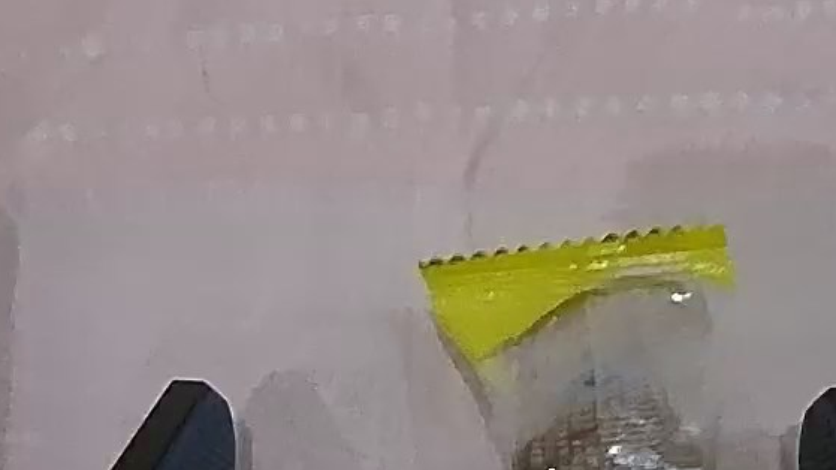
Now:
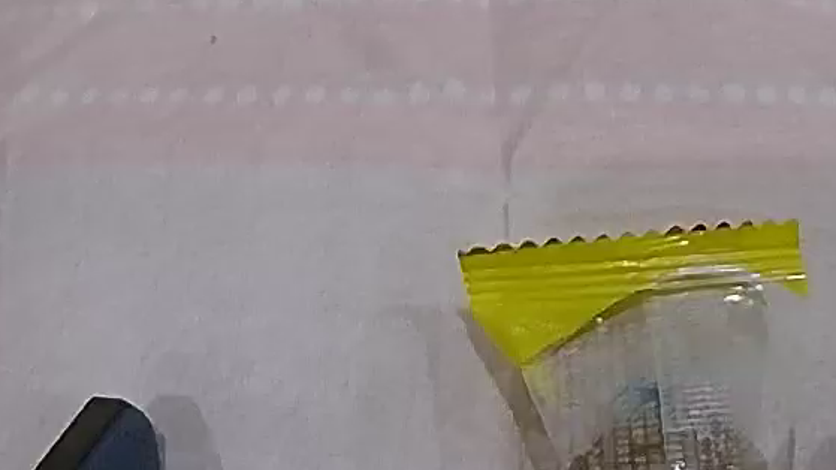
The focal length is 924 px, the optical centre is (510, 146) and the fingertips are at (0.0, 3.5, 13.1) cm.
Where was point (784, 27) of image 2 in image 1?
[729, 38]
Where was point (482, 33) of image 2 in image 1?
[447, 57]
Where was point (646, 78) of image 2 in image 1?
[599, 92]
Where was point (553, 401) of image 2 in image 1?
[505, 393]
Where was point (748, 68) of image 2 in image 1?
[694, 78]
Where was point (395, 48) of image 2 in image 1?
[369, 75]
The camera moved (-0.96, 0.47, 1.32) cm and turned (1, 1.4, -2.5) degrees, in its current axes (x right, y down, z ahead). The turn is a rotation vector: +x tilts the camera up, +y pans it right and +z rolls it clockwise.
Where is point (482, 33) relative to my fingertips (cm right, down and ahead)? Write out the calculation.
In image 1: (447, 57)
Lens distortion: small
Corrected for the turn = (447, 57) rotated by (-1, -1.4, 2.5) degrees = (428, 70)
Parallax in x = 428 - 482 = -54 px
Pixels from centre = 428 - 510 = -82 px
Depth = (focal length * move right - pixels from centre * move ahead) / parallax = (924 * (-0.96) - (-82) * 1.32) / (-54) = (-887.04 - (-108.24)) / (-54) = -778.8 / (-54) = 14.4 cm
Right of the camera = (x - centre x) * depth / focal length = (482 - 510) * 14.4 / 924 = -0.4 cm
Down from the camera = (y - centre y) * depth / focal length = (33 - 146) * 14.4 / 924 = -1.8 cm
From the fingertips = (right, down, depth) - fingertips = (-0.4, -1.8, 14.4) - (0.0, 3.5, 13.1) = (-0.4, -5.3, 1.3) cm
If I closed now, would that point be between the fingertips? no
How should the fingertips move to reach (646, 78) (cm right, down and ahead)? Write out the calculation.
In image 1: (599, 92)
Lens distortion: small
Corrected for the turn = (599, 92) rotated by (-1, -1.4, 2.5) degrees = (578, 112)
Parallax in x = 578 - 646 = -68 px
Pixels from centre = 578 - 510 = 68 px
Depth = (focal length * move right - pixels from centre * move ahead) / parallax = (924 * (-0.96) - 68 * 1.32) / (-68) = (-887.04 - 89.76) / (-68) = -976.8 / (-68) = 14.4 cm
Right of the camera = (x - centre x) * depth / focal length = (646 - 510) * 14.4 / 924 = 2.1 cm
Down from the camera = (y - centre y) * depth / focal length = (78 - 146) * 14.4 / 924 = -1.1 cm
From the fingertips = (right, down, depth) - fingertips = (2.1, -1.1, 14.4) - (0.0, 3.5, 13.1) = (2.1, -4.6, 1.3) cm
If I closed now, would that point be between the fingertips? no
